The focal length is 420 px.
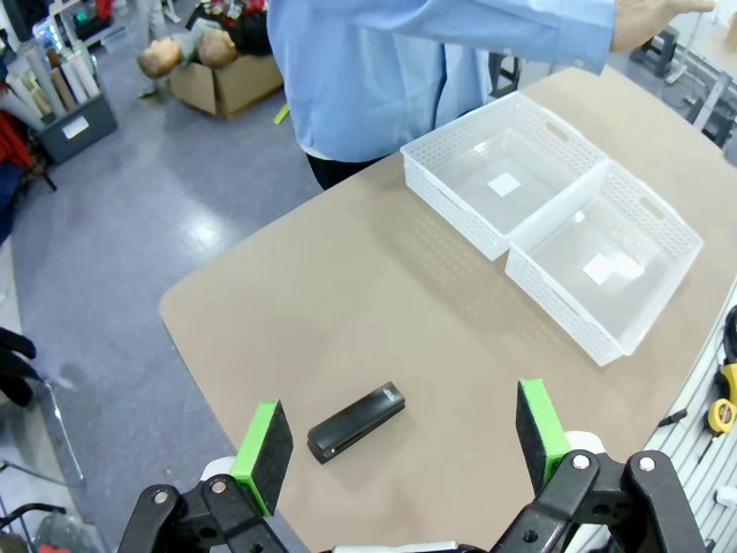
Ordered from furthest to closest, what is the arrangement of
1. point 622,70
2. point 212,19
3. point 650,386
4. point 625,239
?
point 622,70, point 212,19, point 625,239, point 650,386

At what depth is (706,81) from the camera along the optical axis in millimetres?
2223

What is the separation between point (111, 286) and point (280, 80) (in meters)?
1.467

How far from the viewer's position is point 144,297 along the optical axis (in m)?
1.602

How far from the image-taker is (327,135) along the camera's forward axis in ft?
2.282

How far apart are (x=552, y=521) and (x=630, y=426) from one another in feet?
1.662

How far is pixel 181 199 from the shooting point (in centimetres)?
188.9

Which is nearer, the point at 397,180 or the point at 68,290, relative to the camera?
the point at 397,180

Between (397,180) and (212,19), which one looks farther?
(212,19)

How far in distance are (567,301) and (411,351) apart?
20.5 cm

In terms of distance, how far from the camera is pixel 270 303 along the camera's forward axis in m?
0.556

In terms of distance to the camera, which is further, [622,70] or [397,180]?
[622,70]

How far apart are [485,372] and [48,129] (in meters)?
2.750

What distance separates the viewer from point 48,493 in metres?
1.120

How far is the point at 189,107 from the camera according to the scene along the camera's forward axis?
2.293 metres

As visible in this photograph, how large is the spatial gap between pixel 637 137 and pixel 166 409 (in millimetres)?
1656

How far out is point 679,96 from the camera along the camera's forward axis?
89.53 inches

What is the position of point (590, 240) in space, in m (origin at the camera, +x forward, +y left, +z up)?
(0.601, -0.349, 0.068)

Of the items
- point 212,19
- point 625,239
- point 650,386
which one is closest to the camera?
point 650,386

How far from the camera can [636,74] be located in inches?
93.46

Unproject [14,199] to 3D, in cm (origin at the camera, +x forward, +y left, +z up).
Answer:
(198.9, 234.7, 54.9)

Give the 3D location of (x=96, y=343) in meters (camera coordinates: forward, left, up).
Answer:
(1.487, 1.157, -0.255)

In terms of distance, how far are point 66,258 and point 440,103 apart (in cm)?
196.7
